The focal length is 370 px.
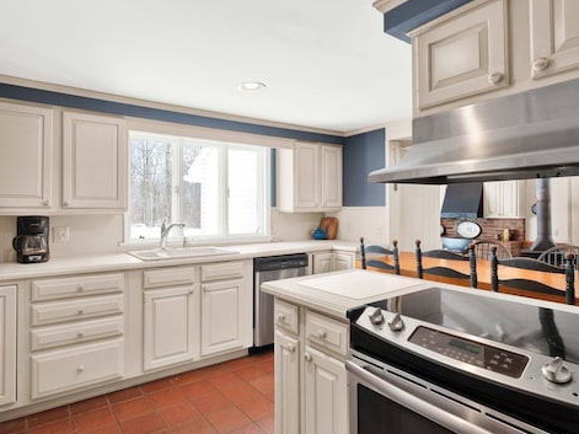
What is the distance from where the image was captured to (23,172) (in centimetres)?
241

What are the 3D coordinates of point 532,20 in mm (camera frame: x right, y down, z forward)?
(828, -674, 1325)

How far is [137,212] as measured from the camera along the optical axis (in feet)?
10.9

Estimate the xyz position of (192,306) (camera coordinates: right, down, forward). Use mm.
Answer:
(-772, 707, 2877)

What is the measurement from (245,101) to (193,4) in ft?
4.90

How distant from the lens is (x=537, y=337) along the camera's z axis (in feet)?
3.82

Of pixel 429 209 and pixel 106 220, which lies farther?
pixel 429 209

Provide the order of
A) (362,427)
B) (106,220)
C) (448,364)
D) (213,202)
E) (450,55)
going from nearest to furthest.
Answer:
(448,364)
(362,427)
(450,55)
(106,220)
(213,202)

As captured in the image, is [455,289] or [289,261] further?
[289,261]

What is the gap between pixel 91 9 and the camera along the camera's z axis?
1.65m

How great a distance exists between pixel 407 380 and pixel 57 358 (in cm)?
219

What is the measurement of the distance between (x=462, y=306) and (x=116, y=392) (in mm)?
2365

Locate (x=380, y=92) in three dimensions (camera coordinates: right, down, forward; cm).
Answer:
(73, -100, 304)

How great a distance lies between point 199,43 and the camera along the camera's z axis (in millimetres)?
2040

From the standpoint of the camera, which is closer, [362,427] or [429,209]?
[362,427]

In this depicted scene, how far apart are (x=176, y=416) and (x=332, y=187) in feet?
9.71

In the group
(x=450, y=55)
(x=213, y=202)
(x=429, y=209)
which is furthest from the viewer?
(x=429, y=209)

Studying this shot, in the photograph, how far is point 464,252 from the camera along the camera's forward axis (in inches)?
193

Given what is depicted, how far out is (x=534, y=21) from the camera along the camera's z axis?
4.33 feet

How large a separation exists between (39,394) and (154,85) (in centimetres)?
221

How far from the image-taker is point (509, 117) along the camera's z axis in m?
1.39

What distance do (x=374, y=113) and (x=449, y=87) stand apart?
219 cm

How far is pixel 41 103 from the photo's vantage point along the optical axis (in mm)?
2532
